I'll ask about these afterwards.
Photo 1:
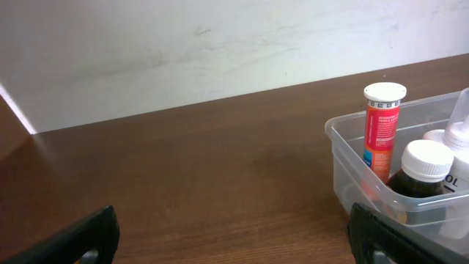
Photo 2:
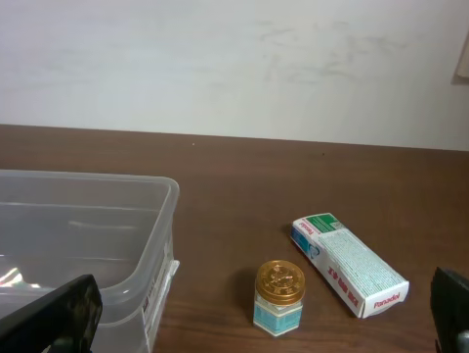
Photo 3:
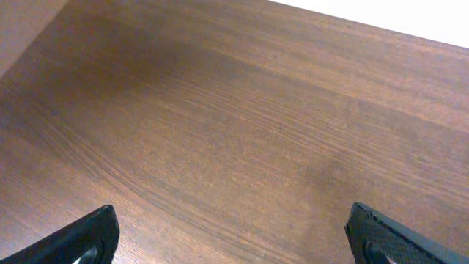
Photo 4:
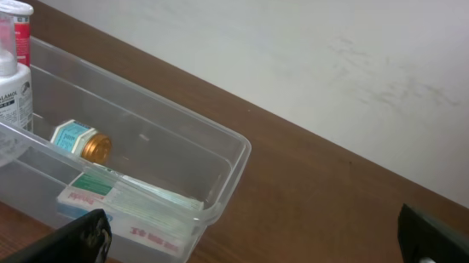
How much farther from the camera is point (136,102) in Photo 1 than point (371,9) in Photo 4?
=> 13.1 centimeters
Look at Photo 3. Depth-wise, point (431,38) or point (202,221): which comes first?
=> Point (202,221)
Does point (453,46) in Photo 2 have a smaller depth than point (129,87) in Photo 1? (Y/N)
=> Y
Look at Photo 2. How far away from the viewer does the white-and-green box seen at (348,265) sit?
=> 28.9 centimeters
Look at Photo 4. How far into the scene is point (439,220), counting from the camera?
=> 50.1 centimeters
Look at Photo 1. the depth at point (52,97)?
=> 60.1 centimeters
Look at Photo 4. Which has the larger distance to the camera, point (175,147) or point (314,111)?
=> Point (314,111)
